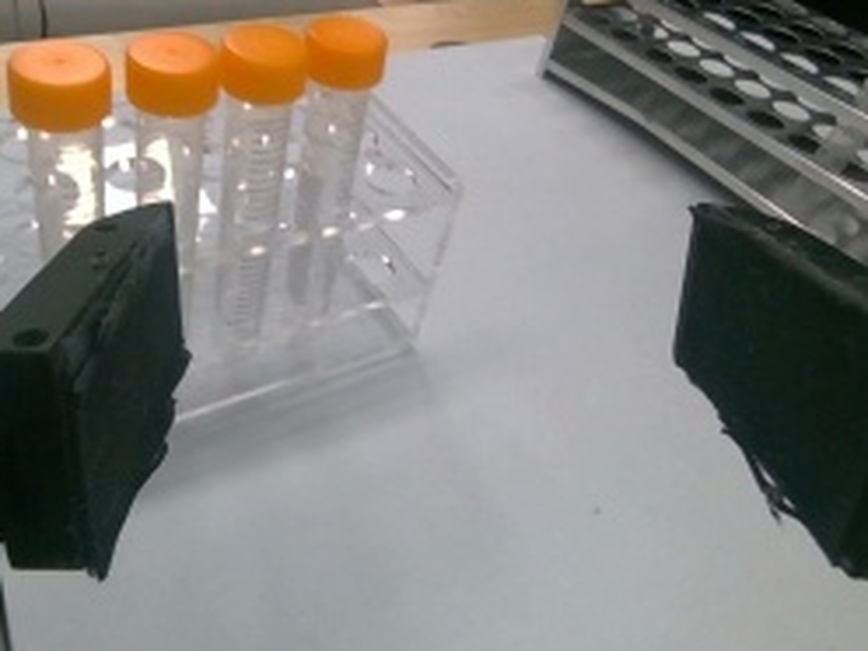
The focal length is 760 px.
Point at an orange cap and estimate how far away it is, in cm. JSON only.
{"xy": [57, 68], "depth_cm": 15.6}
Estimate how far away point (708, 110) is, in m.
0.382
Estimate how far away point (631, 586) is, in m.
0.219
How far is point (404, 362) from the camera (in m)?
0.272
